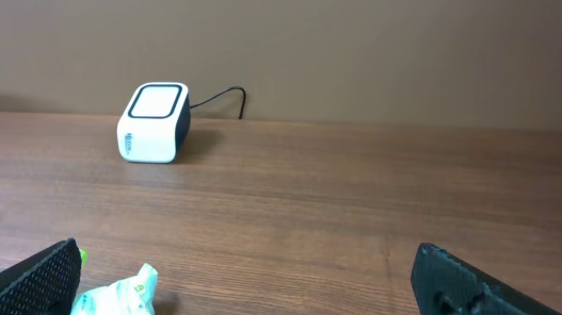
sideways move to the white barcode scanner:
Left: 13.4 cm.
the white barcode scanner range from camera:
49.2 cm.
